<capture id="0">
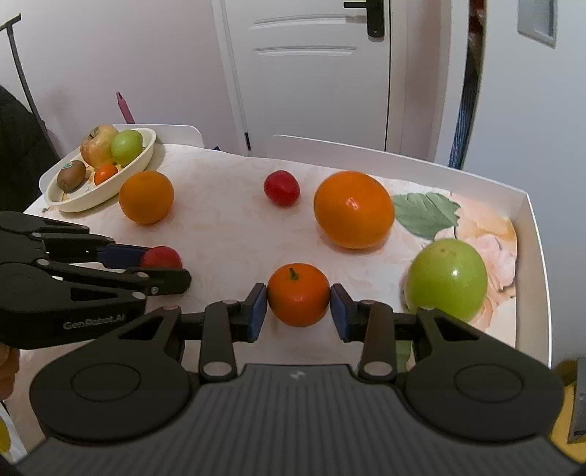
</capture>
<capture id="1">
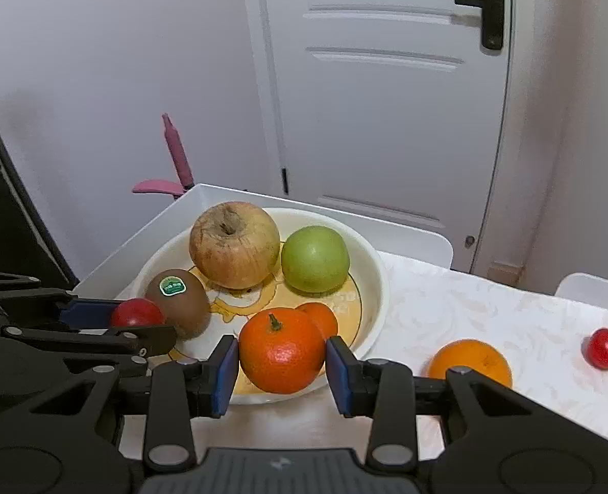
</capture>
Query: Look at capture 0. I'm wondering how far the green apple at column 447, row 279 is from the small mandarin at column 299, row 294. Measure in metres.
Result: 0.078 m
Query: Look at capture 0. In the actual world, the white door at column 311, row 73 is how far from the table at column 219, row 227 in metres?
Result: 1.041 m
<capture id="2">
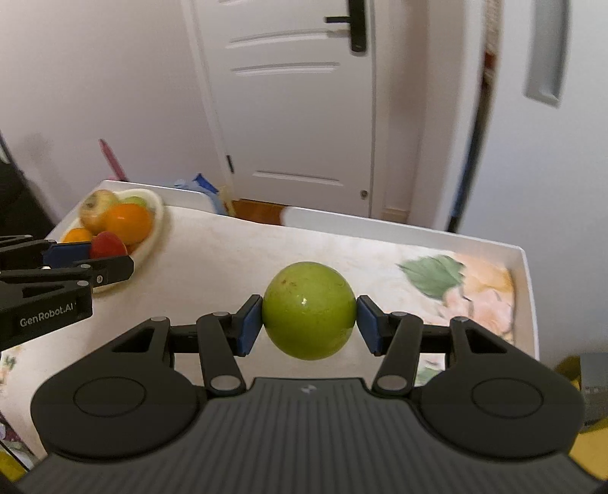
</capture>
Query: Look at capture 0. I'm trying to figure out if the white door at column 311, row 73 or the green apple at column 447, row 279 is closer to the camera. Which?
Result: the green apple
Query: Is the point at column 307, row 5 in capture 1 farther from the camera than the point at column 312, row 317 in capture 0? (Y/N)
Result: Y
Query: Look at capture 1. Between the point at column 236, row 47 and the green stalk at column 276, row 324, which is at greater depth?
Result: the point at column 236, row 47
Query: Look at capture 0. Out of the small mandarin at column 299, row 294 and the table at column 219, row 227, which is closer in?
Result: the small mandarin
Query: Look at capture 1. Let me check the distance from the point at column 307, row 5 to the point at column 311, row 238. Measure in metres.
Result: 1.017 m
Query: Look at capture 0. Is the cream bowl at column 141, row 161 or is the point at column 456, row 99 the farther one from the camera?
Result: the cream bowl at column 141, row 161
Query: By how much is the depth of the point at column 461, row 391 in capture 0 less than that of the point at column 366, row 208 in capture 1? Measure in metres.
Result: 1.338 m
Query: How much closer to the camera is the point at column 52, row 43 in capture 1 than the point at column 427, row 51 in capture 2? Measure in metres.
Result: 0.225 m
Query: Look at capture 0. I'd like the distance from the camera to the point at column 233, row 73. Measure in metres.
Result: 1.188 m
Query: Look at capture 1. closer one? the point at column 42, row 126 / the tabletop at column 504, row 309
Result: the tabletop at column 504, row 309
